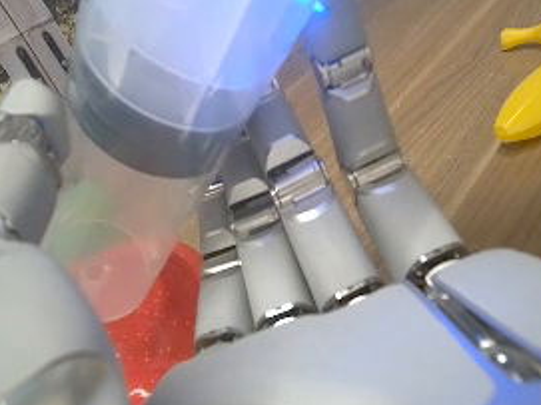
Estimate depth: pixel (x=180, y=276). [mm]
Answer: 225 mm
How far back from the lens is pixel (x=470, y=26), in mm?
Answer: 467 mm
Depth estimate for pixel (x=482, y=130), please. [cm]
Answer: 30.5 cm
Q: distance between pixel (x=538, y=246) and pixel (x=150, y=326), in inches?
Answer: 8.0 in
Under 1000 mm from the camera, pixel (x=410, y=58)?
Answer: yes
